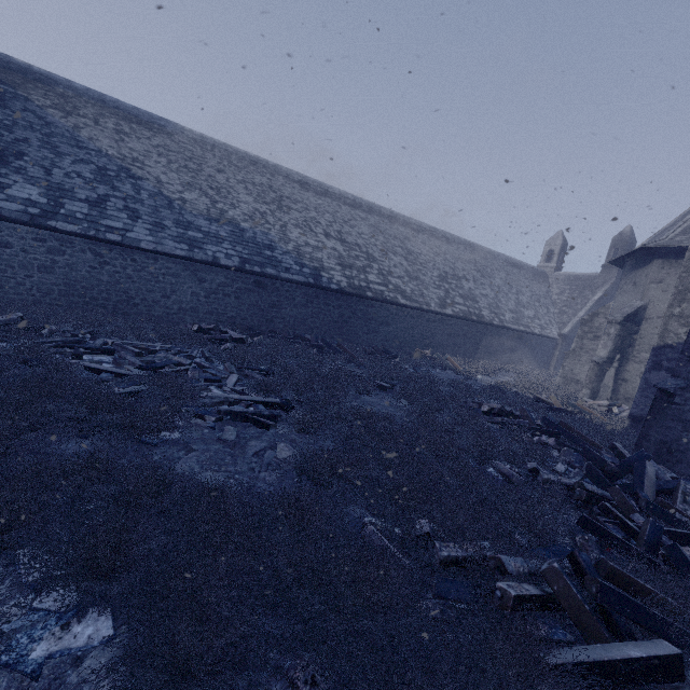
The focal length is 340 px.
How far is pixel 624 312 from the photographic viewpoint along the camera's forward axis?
14.7 metres

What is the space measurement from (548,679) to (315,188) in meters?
22.1

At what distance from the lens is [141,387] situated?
649cm

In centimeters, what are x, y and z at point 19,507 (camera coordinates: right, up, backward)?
(-278, -139, -295)

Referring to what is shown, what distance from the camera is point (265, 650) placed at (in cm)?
243

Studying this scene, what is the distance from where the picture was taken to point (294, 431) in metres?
6.41

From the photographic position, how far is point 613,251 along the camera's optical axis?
1143 inches

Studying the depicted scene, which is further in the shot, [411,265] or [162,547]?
[411,265]

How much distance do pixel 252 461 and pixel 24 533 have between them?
2530mm

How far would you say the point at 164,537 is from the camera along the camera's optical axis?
2.98 m

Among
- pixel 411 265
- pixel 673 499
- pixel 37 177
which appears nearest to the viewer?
pixel 673 499

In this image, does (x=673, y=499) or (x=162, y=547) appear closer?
(x=162, y=547)

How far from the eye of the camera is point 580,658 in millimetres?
2660

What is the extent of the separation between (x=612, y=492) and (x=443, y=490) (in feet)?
9.35

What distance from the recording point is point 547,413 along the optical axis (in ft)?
38.5

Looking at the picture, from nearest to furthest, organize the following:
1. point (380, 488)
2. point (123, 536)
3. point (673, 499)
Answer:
point (123, 536)
point (380, 488)
point (673, 499)

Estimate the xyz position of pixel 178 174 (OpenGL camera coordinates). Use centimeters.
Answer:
(-719, 738, -1490)

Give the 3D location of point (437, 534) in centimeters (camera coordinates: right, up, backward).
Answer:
(102, -209, -381)

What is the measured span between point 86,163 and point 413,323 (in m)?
15.7

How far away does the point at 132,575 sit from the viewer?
262 cm

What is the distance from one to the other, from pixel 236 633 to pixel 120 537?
60.4 inches

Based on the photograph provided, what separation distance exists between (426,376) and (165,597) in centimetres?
1105

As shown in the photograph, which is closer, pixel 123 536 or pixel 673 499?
pixel 123 536
